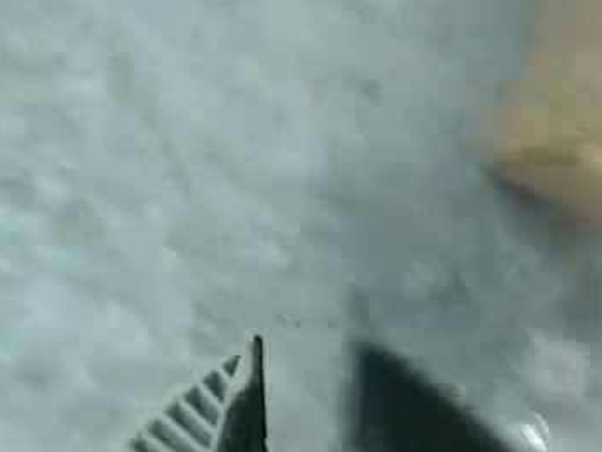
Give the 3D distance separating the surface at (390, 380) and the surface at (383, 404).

0.6 cm

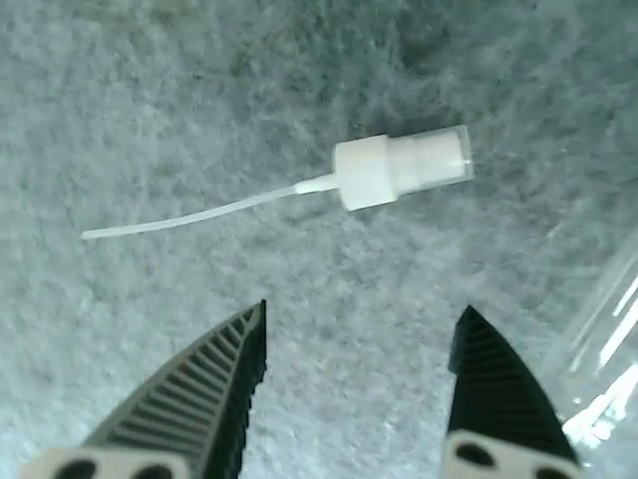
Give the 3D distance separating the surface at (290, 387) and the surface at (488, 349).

13.3 cm

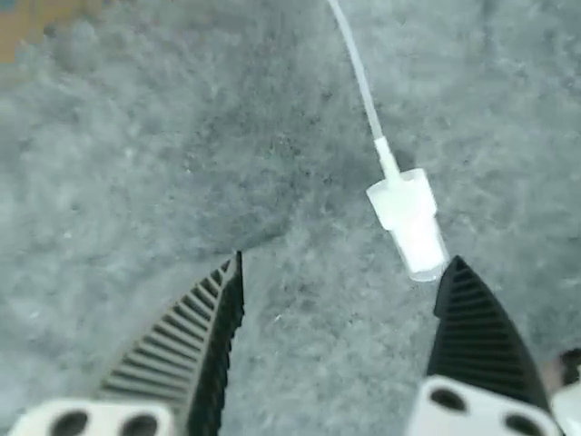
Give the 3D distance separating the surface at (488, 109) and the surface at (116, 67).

14.4 cm

